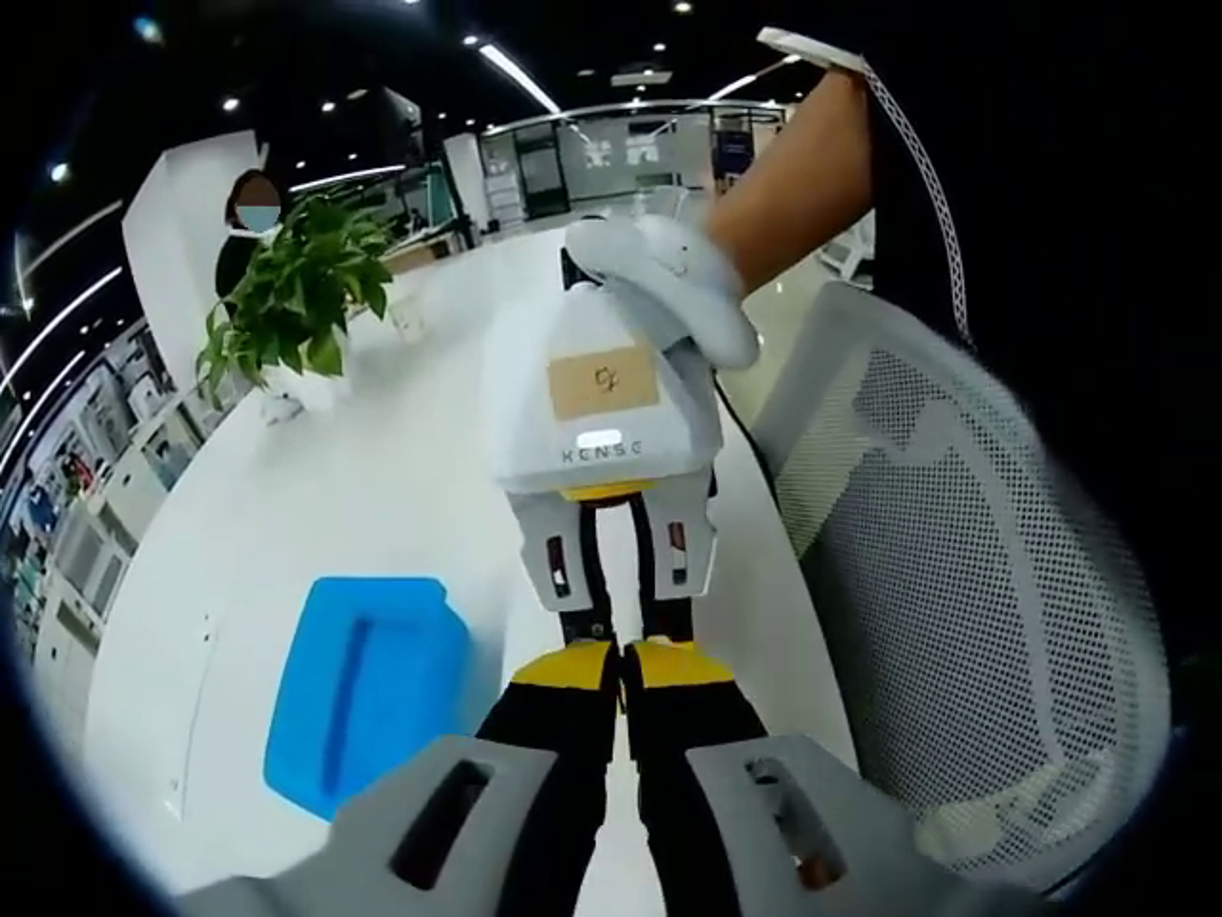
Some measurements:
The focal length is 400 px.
(1) The blue plastic container at (375, 669) would fall on which page of a book spread, right or left, if the image is printed as-is?
Solution: left
(2) Which border of the image, right or left, is nearer to the blue plastic container at (375, 669)?
Solution: left
